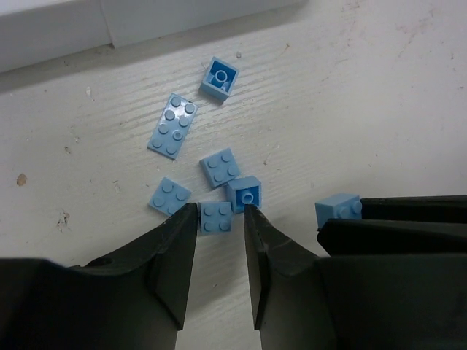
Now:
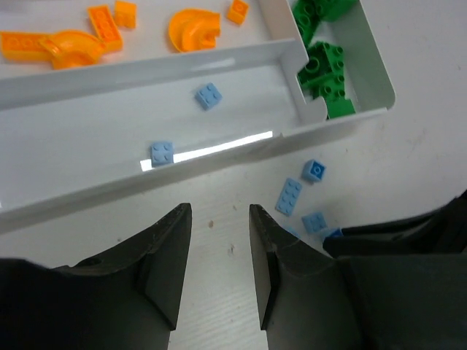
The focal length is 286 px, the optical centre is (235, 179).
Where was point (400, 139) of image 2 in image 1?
[388, 25]
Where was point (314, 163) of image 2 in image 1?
[216, 66]
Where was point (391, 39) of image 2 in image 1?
out of view
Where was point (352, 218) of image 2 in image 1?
[294, 158]
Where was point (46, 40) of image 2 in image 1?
out of view
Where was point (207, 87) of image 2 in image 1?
out of view
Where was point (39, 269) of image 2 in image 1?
on the gripper
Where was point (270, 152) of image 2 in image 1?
[136, 50]
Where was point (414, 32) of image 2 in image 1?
out of view
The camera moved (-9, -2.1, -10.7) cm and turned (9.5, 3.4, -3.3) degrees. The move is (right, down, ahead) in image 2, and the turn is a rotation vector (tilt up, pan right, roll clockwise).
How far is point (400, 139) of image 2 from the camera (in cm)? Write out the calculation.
In image 1: (388, 25)
Lens distortion: small
Corrected for the turn = (388, 25) rotated by (-9.5, -3.4, 3.3) degrees = (364, 92)
Disparity in y = 92 - 139 = -47 px
Pixels from centre = 92 - 179 = -87 px
Depth = (focal length · move down - pixels from centre · move ahead) / disparity = (286 · (-2.1) - (-87) · (-10.7)) / (-47) = (-600.6 - 930.9) / (-47) = -1531.5 / (-47) = 32.6 cm
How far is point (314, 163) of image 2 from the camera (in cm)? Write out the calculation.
In image 1: (216, 66)
Lens distortion: small
Corrected for the turn = (216, 66) rotated by (-9.5, -3.4, 3.3) degrees = (205, 116)
Disparity in x = 205 - 314 = -109 px
Pixels from centre = 205 - 235 = -30 px
Depth = (focal length · move right - pixels from centre · move ahead) / disparity = (286 · (-9) - (-30) · (-10.7)) / (-109) = (-2574 - 321) / (-109) = -2895 / (-109) = 26.6 cm
